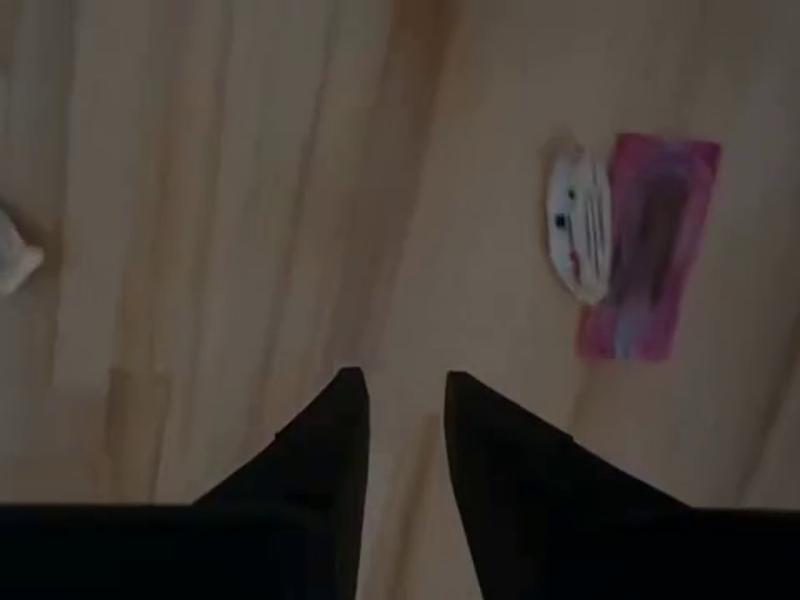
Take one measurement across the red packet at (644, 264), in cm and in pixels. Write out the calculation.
Actual size ≈ 11.0 cm
Edge pixels: (627, 358), (669, 140)
Apparent size = √((669 − 627)² + (358 − 140)²) = 222 px
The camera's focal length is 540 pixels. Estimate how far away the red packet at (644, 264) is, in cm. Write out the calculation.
Depth = focal length × actual size / apparent size = 540 × 11.0 / 222 = 26.8 cm
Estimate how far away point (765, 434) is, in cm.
31.8
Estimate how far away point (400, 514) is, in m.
0.281
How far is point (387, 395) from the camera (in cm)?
26.3
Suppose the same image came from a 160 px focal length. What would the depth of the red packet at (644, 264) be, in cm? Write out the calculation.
Depth = focal length × actual size / apparent size = 160 × 11.0 / 222 = 7.9 cm
